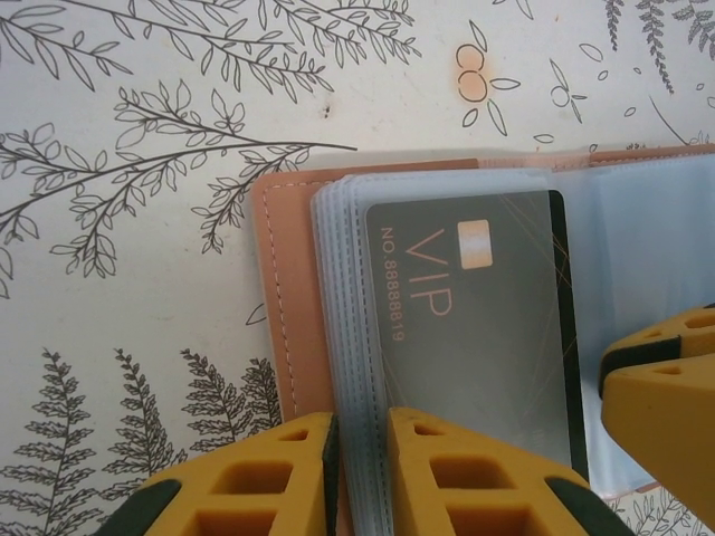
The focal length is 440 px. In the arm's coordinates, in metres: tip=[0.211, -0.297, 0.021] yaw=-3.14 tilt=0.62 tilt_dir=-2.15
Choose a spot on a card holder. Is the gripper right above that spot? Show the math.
Card holder: at (293, 335)
Where the gripper would land: (355, 427)
Error right in the image: about -0.012 m
Error up in the image: about 0.021 m
Image right, in the arm's axes = (cos(yaw), sin(yaw)) = (cos(-3.14), sin(-3.14)) = (-1.000, -0.002)
Image up, in the arm's axes = (-sin(yaw), cos(yaw)) = (0.002, -1.000)
Move = error right * image right + error up * image up = -0.012 * (-1.000, -0.002) + 0.021 * (0.002, -1.000) = (0.012, -0.021) m
Goal = tip + move = (0.211, -0.297) + (0.012, -0.021) = (0.223, -0.318) m
Length of the move = sqrt(0.012^2 + (-0.021)^2) = 0.024 m
Lined up (within 0.02 m)? 0.024 >= 0.02, so no
